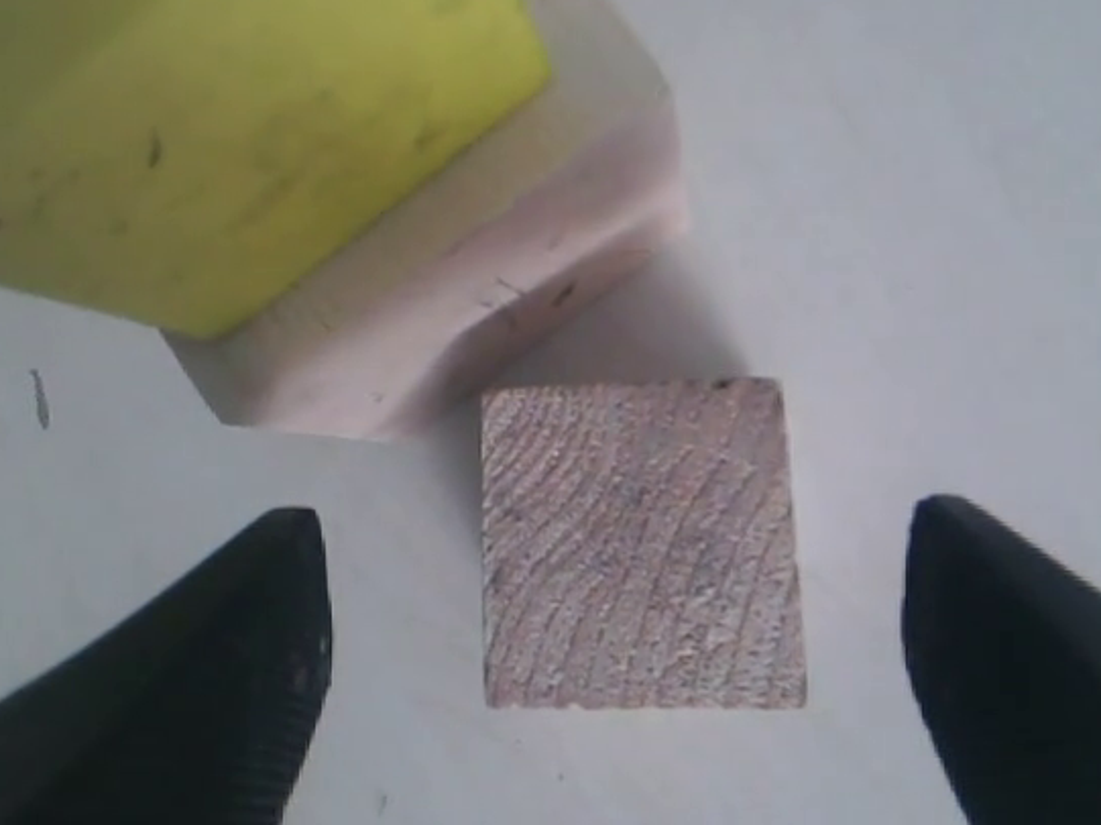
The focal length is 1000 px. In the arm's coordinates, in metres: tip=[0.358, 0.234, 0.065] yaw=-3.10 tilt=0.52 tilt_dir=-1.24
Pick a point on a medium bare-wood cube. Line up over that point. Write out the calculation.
Medium bare-wood cube: pixel (642, 575)
Where the gripper would land: (647, 546)
Offset right in the picture ≈ -0.001 m
Offset up in the picture ≈ -0.005 m
Picture right, in the arm's axes = (cos(yaw), sin(yaw)) = (cos(-3.10), sin(-3.10)) = (-0.999, -0.042)
Picture up, in the arm's axes = (-sin(yaw), cos(yaw)) = (0.042, -0.999)
Move = offset right * picture right + offset up * picture up = -0.001 * (-0.999, -0.042) + (-0.005) * (0.042, -0.999) = (0.001, 0.005) m
New position = tip + move = (0.358, 0.234) + (0.001, 0.005) = (0.359, 0.239) m
Distance to move = sqrt(0.001^2 + 0.005^2) = 0.005 m
Lined up before the move (within 0.02 m)? 0.005 < 0.02, so yes
